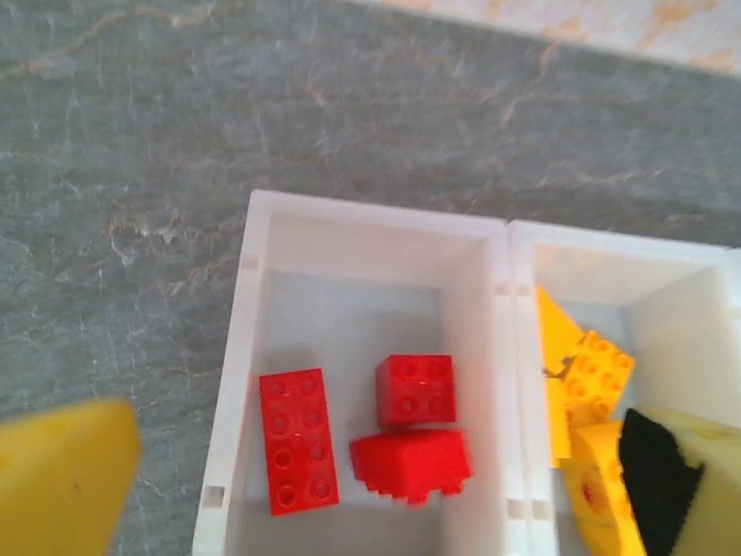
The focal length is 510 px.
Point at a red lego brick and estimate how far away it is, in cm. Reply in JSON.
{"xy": [302, 484], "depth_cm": 23.2}
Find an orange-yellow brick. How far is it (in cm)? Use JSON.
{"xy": [600, 370], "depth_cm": 28.5}
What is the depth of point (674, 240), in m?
0.35
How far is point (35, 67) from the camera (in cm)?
32.1
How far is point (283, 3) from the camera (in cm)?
37.8
